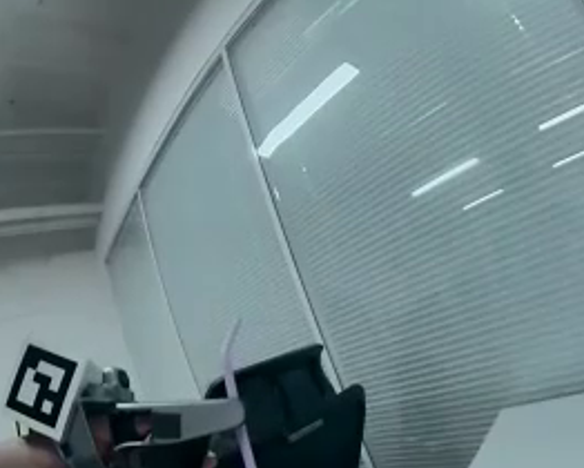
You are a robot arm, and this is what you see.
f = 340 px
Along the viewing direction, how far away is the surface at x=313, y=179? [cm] roughly 113.8 cm
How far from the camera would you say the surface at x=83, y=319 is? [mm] roughly 2778 mm
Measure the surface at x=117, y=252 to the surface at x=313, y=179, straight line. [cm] roughly 216.2 cm
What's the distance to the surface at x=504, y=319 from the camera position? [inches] roughly 26.6 in
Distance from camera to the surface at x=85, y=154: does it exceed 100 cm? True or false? true
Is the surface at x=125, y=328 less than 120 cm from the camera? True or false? false
